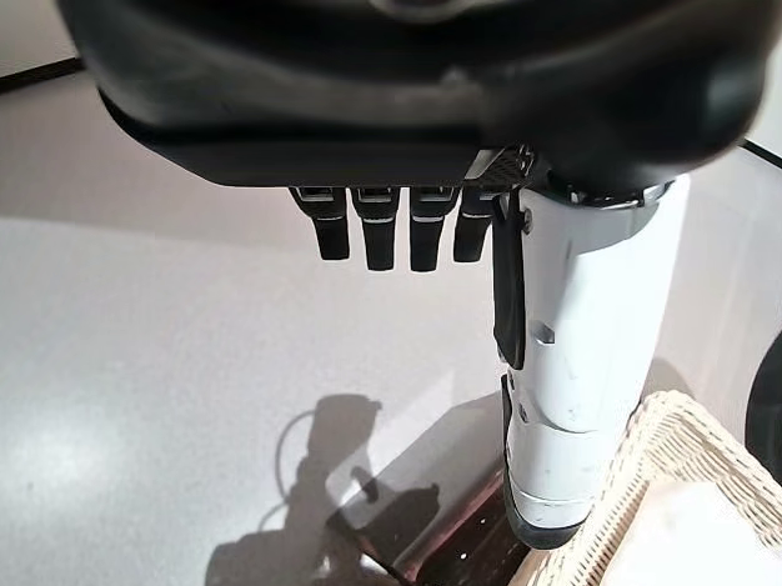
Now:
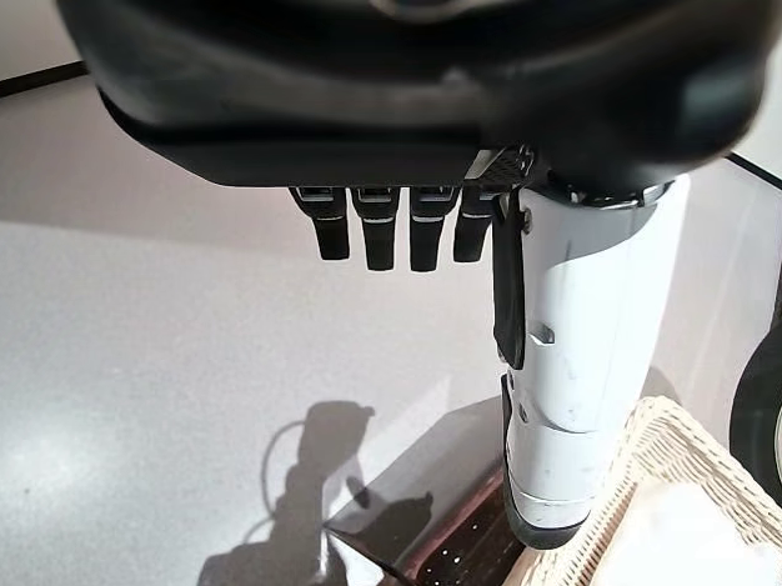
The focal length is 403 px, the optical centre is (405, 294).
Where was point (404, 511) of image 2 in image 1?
[412, 503]
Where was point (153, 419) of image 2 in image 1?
[155, 414]
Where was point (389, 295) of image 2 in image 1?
[390, 293]
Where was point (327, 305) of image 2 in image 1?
[330, 298]
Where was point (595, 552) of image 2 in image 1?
[604, 554]
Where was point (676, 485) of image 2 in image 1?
[690, 483]
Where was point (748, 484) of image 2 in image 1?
[767, 483]
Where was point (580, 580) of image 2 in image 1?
[588, 583]
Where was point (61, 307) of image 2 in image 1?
[63, 302]
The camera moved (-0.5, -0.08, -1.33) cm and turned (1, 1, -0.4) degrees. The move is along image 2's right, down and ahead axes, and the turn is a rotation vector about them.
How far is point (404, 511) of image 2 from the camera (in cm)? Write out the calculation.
Match in image 1: (412, 503)
Lens distortion: small
Without the rotation = (412, 503) rotated by (-1, -1, 0.4) degrees = (404, 512)
Parallax in y = 512 - 511 = 1 px, too small to triangulate
Estimated depth ≈ 58.6 cm
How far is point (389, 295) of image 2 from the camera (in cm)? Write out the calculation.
Match in image 1: (390, 293)
Lens distortion: small
Without the rotation = (390, 293) rotated by (-1, -1, 0.4) degrees = (383, 300)
Parallax in x = 383 - 389 = -6 px, too small to triangulate
Estimated depth ≈ 77.0 cm
